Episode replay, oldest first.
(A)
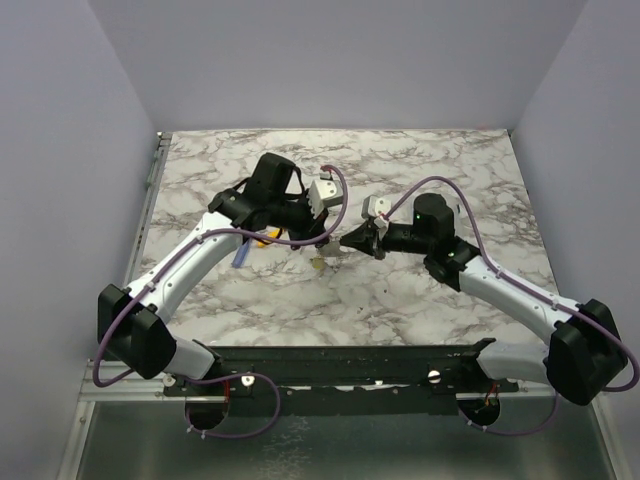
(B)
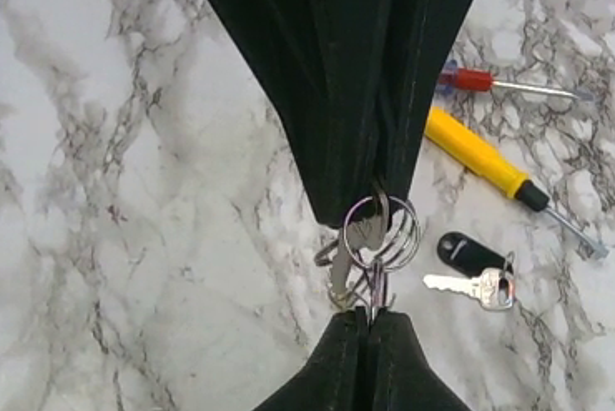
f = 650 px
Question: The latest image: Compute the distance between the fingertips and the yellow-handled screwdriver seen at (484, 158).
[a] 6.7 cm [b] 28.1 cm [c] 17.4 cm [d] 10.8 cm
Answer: [b] 28.1 cm

